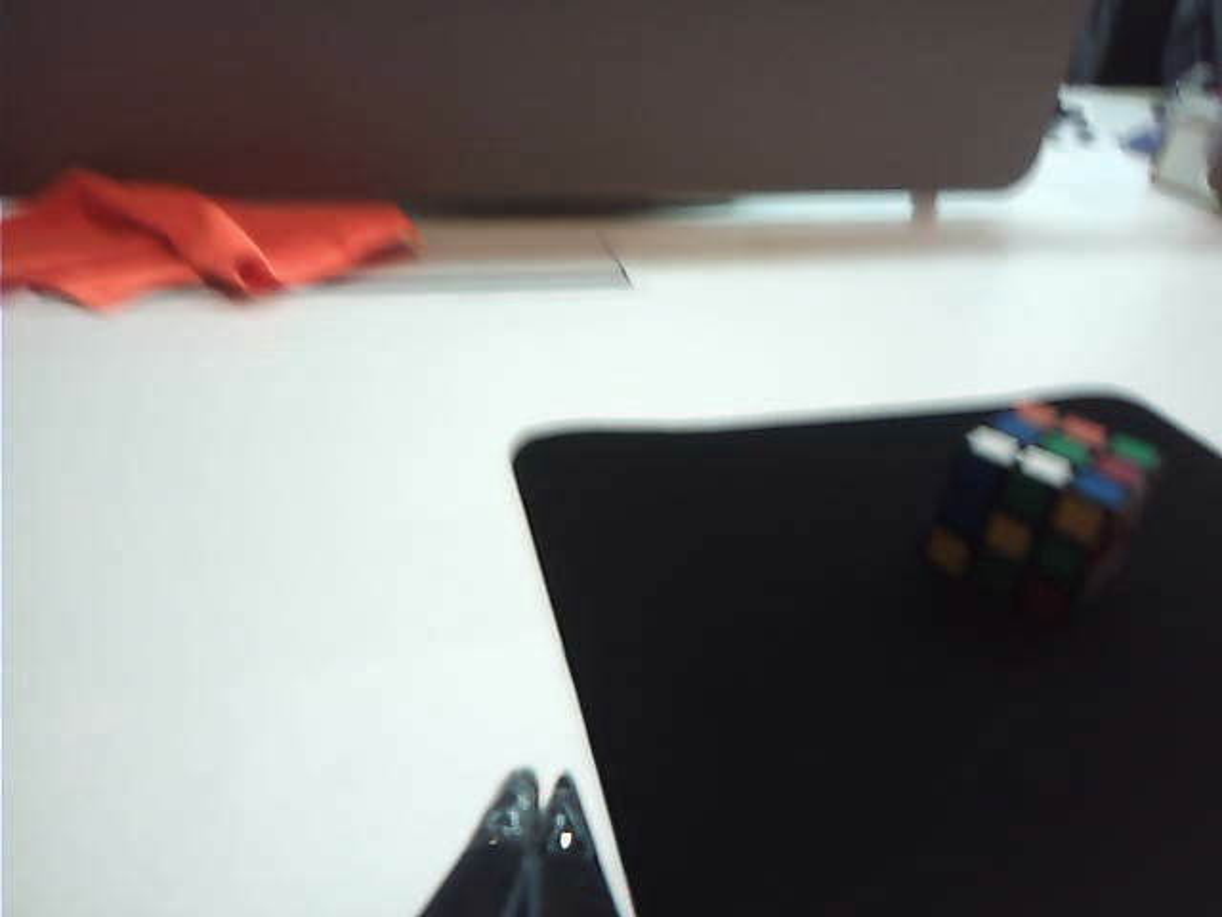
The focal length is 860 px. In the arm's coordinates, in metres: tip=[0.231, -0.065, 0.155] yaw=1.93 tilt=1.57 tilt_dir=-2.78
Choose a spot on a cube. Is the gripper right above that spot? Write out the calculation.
Cube: pixel (1045, 495)
Where the gripper would land: below the image
Gap right in the image ≈ 0.161 m
Gap up in the image ≈ 0.206 m
Image right, in the arm's axes = (cos(yaw), sin(yaw)) = (cos(1.93), sin(1.93)) = (-0.352, 0.936)
Image up, in the arm's axes = (-sin(yaw), cos(yaw)) = (-0.936, -0.352)
Move = gap right * image right + gap up * image up = 0.161 * (-0.352, 0.936) + 0.206 * (-0.936, -0.352) = (-0.249, 0.078) m
Goal = tip + move = (0.231, -0.065) + (-0.249, 0.078) = (-0.018, 0.013) m
Length of the move = sqrt((-0.249)^2 + 0.078^2) = 0.261 m
Lined up (within 0.02 m)? 0.261 >= 0.02, so no
